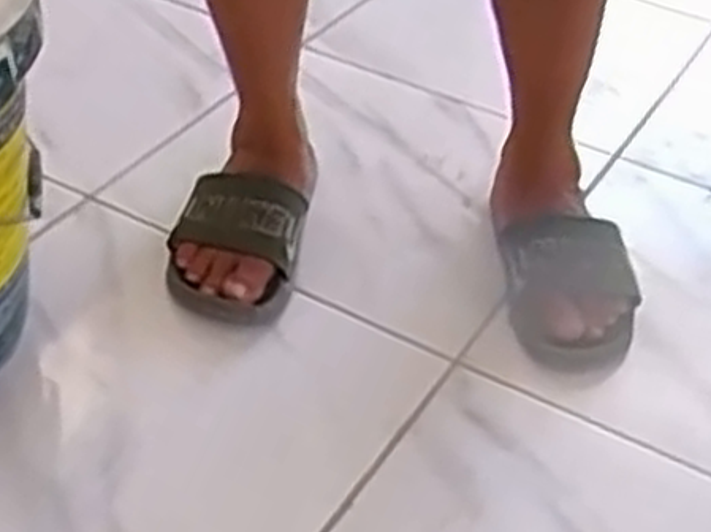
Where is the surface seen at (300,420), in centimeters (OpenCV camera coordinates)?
(-4.6, 12.5, 97.7)

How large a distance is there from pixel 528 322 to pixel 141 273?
1.174 feet

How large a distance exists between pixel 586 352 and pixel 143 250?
41.9cm

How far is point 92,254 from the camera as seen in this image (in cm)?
115.0

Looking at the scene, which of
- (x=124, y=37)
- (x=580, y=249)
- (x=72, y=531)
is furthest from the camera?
(x=124, y=37)

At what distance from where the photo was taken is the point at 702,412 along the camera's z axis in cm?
102.8

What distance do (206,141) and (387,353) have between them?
0.298m

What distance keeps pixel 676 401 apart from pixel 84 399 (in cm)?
50.1

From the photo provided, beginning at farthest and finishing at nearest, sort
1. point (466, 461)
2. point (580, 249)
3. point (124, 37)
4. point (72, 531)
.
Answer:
point (124, 37) > point (580, 249) > point (466, 461) > point (72, 531)

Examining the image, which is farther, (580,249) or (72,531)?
(580,249)

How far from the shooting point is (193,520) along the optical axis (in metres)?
0.878

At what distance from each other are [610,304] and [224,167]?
387mm

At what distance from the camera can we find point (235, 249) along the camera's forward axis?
42.30 inches

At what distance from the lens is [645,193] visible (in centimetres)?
129.4

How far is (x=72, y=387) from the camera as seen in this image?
1.020 m

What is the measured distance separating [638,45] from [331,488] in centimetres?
83.6

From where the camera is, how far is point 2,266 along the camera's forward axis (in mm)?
909

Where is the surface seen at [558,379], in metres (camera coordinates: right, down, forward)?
(0.171, 0.096, 1.035)

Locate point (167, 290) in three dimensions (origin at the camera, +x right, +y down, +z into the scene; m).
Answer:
(-0.173, 0.023, 1.088)

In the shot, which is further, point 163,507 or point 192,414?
point 192,414

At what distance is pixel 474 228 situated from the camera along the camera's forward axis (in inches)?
46.89

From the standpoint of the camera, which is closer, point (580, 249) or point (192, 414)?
point (192, 414)

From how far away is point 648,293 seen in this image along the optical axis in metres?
1.148
